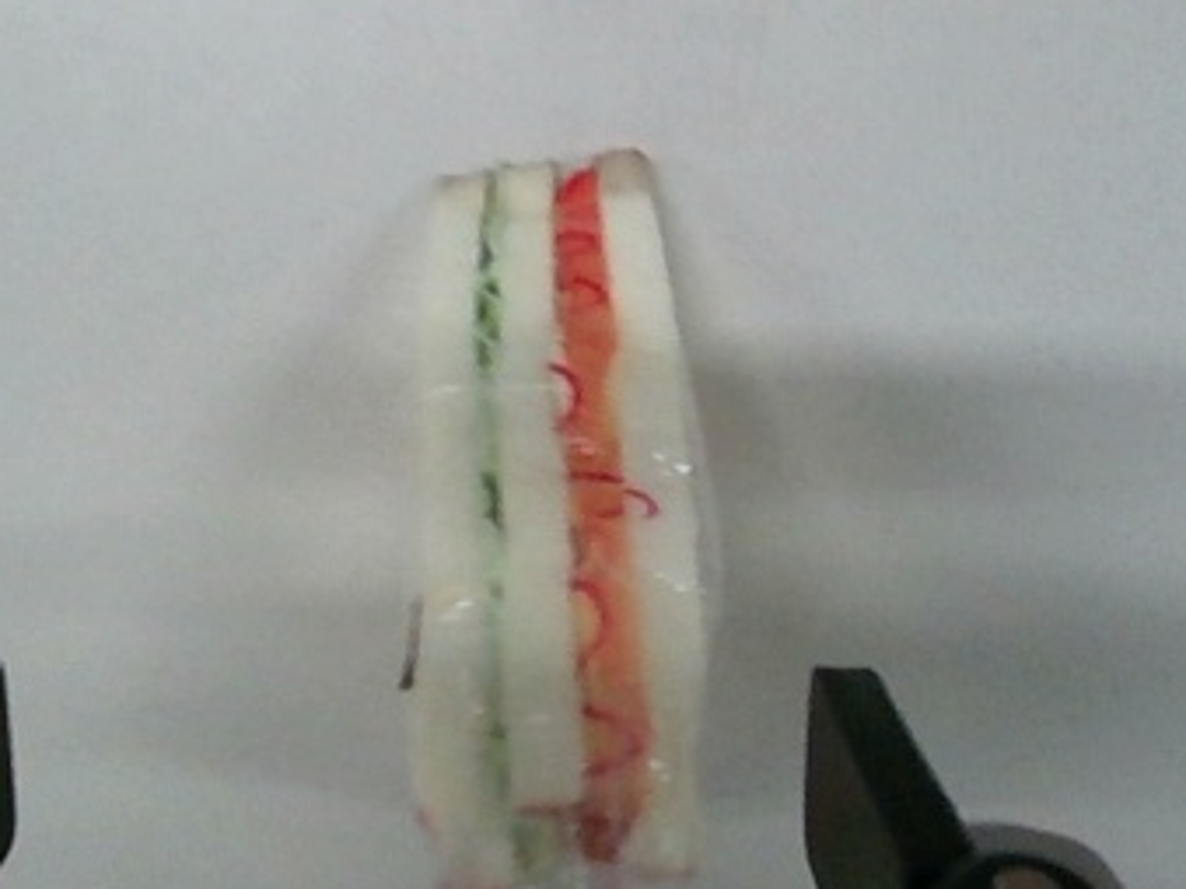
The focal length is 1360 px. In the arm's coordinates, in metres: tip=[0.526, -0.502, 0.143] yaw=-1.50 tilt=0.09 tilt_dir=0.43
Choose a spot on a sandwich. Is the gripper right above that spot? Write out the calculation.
Sandwich: at (565, 530)
Spot straight below the gripper: (464, 513)
Error right in the image ≈ 0.018 m
Error up in the image ≈ -0.002 m
Image right, in the arm's axes = (cos(yaw), sin(yaw)) = (cos(-1.50), sin(-1.50)) = (0.071, -0.997)
Image up, in the arm's axes = (-sin(yaw), cos(yaw)) = (0.997, 0.071)
Move = error right · image right + error up · image up = 0.018 · (0.071, -0.997) + (-0.002) · (0.997, 0.071) = (-0.001, -0.018) m
New position = tip + move = (0.526, -0.502) + (-0.001, -0.018) = (0.525, -0.520) m
Distance to move = √((-0.001)² + (-0.018)²) = 0.018 m
Lined up (within 0.02 m)? 0.018 < 0.02, so yes
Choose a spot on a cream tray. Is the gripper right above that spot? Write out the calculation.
Cream tray: at (26, 274)
Spot straight below the gripper: (464, 513)
Error right in the image ≈ -0.103 m
Error up in the image ≈ 0.037 m
Image right, in the arm's axes = (cos(yaw), sin(yaw)) = (cos(-1.50), sin(-1.50)) = (0.071, -0.997)
Image up, in the arm's axes = (-sin(yaw), cos(yaw)) = (0.997, 0.071)
Move = error right · image right + error up · image up = -0.103 · (0.071, -0.997) + 0.037 · (0.997, 0.071) = (0.030, 0.105) m
New position = tip + move = (0.526, -0.502) + (0.030, 0.105) = (0.556, -0.397) m
Distance to move = √(0.030² + 0.105²) = 0.109 m
Lined up (within 0.02 m)? 0.109 ≥ 0.02, so no
